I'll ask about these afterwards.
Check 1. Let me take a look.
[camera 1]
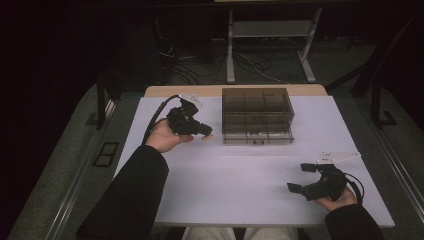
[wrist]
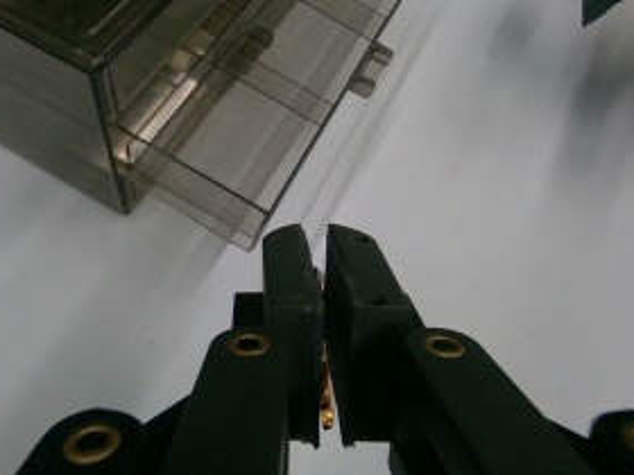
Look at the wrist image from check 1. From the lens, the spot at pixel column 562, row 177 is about 32.0 cm away.
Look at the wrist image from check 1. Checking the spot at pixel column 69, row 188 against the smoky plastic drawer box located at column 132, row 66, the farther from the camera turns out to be the spot at pixel column 69, row 188.
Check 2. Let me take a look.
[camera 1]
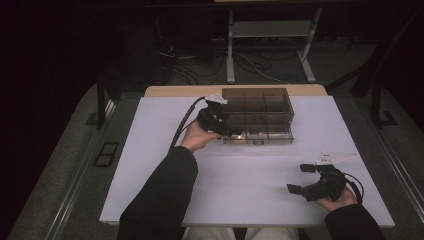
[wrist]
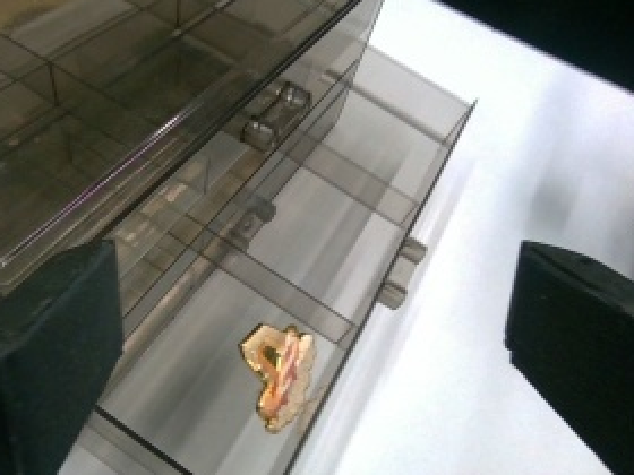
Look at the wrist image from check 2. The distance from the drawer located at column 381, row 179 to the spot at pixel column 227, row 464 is 17.4 cm.
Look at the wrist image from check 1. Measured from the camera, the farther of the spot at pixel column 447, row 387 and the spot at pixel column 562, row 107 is the spot at pixel column 562, row 107.
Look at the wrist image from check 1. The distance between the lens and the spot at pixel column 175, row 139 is 24.7 cm.
